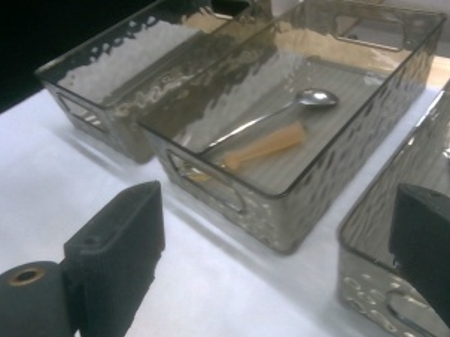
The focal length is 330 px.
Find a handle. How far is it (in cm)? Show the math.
Pixel: (288, 137)
Endpoints: (224, 163), (302, 130)
Span in the image = √((302 − 224)² + (163 − 130)²) = 85 px
Real span ≈ 8.2 cm
Depth = focal length × real span / span in the image = 330 × 8.2 / 85 = 31.8 cm
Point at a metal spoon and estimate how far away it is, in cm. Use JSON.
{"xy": [312, 97], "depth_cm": 35.3}
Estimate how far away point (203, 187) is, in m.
0.265
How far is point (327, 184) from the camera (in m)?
0.241
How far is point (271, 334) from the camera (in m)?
0.215
